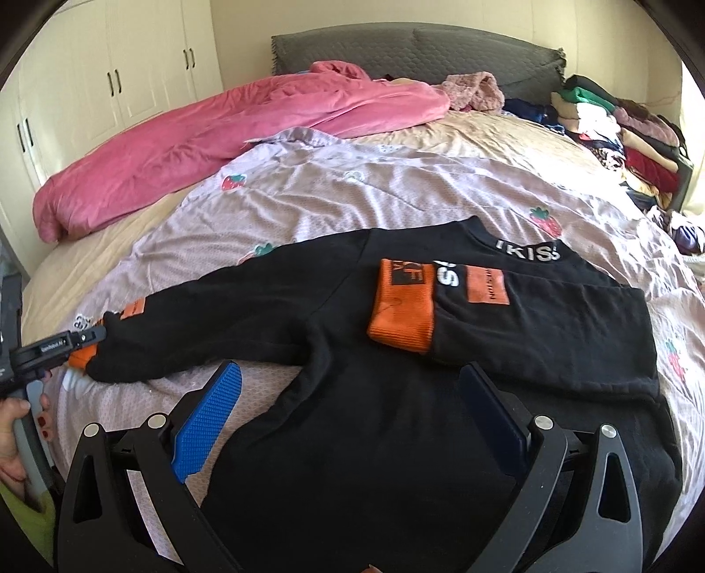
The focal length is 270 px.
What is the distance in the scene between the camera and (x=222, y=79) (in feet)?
6.034

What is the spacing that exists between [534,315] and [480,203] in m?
0.201

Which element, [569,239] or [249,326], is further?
[569,239]

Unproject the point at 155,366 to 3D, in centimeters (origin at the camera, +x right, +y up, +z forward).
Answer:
(-17.7, -7.1, 19.2)

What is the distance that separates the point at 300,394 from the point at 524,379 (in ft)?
0.544

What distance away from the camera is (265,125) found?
0.614 m

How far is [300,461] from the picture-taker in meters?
0.137

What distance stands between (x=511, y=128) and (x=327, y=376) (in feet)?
4.182

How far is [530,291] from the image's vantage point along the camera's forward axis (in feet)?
0.752

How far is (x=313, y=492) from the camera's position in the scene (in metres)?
0.124

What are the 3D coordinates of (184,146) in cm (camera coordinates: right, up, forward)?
(-47.6, 41.0, 58.9)

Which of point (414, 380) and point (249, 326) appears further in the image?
point (249, 326)

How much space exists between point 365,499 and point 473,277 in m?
0.210

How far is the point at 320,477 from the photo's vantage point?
0.426 feet

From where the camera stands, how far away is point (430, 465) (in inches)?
5.15

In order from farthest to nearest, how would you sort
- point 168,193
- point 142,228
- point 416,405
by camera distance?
point 168,193
point 142,228
point 416,405

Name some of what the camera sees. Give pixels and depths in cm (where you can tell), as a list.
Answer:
- lilac quilt (397, 194): 36.3 cm
- grey headboard (397, 49)
- pink duvet (220, 132): 59.6 cm
- black sweatshirt (353, 441): 14.9 cm

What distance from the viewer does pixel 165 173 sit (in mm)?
556
